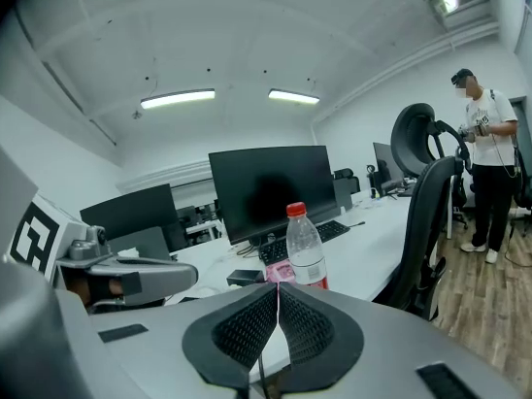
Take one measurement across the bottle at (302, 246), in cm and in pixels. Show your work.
Actual size: about 5.9 cm
Opposite edges: (286, 249), (321, 244)
Apparent size = sqrt((321 - 286)^2 + (249 - 244)^2) = 35 px
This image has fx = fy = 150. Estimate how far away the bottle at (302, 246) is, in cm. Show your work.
Depth = focal length * actual size / apparent size = 150 * 5.9 / 35 = 25.3 cm
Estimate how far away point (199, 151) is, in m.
2.746
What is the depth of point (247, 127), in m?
3.088
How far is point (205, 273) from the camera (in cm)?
57.0
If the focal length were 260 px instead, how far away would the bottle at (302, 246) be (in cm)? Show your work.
Depth = focal length * actual size / apparent size = 260 * 5.9 / 35 = 43.8 cm
